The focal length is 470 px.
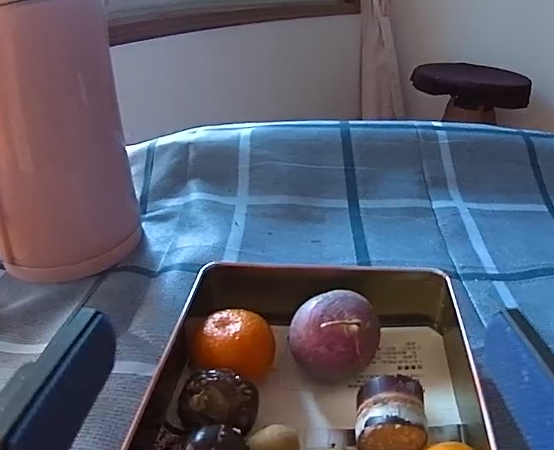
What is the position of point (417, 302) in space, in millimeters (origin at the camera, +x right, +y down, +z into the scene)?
(88, 50, 280)

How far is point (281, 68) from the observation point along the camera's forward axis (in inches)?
72.32

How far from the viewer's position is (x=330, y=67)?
7.157ft

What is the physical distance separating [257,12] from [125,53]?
63.7 cm

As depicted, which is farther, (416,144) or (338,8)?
(338,8)

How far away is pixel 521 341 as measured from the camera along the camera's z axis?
3.74 inches

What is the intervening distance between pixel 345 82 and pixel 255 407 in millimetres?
2329

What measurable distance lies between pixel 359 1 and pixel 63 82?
7.586 ft

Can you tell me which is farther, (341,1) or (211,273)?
(341,1)

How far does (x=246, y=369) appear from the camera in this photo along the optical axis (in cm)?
23.4

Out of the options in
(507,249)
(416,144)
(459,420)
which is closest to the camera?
(459,420)

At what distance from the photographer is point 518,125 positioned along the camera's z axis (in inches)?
90.95

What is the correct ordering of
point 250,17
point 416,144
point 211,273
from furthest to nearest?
point 250,17
point 416,144
point 211,273

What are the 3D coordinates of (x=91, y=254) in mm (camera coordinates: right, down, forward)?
(-149, 26, 352)

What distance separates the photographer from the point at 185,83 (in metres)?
1.412

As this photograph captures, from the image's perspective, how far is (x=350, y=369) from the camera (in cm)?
23.2

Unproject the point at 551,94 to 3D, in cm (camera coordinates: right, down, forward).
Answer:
(150.8, -68.9, 214.4)

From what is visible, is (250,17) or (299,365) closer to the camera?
(299,365)

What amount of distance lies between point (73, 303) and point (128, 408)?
111mm

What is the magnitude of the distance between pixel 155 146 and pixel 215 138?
2.65 inches

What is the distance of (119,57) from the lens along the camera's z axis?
1.166 meters

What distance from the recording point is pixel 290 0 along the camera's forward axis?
1.835 meters

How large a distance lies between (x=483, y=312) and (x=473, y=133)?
24.4 cm
